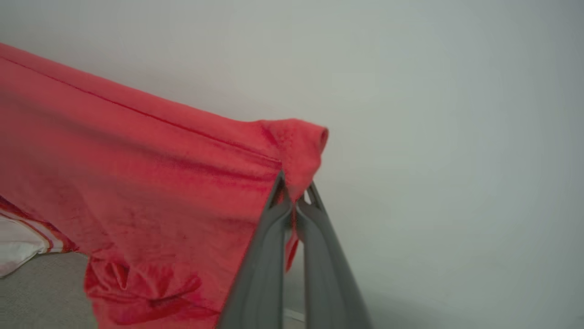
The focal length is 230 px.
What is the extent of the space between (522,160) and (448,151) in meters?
0.068

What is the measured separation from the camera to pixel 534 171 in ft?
0.669

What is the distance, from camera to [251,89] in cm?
20.9

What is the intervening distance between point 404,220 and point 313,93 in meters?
0.185

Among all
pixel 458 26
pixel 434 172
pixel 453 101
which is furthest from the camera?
pixel 434 172

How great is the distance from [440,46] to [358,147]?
0.337 feet

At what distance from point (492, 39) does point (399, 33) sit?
67 millimetres

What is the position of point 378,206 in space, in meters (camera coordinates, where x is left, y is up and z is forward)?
(-0.101, -0.052, 0.260)

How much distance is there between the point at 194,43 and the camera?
0.193 metres

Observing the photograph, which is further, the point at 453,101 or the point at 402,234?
the point at 402,234

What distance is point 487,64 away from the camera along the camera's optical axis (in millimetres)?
165

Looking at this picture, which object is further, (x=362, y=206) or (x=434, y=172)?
(x=362, y=206)

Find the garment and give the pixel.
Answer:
[151,183]

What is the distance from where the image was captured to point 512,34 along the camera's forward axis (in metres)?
0.152

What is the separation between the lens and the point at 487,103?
18.0 centimetres

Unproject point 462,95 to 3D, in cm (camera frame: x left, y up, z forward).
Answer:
(-14.0, 5.4, 18.0)

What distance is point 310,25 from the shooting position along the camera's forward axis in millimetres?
171

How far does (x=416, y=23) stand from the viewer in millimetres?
159
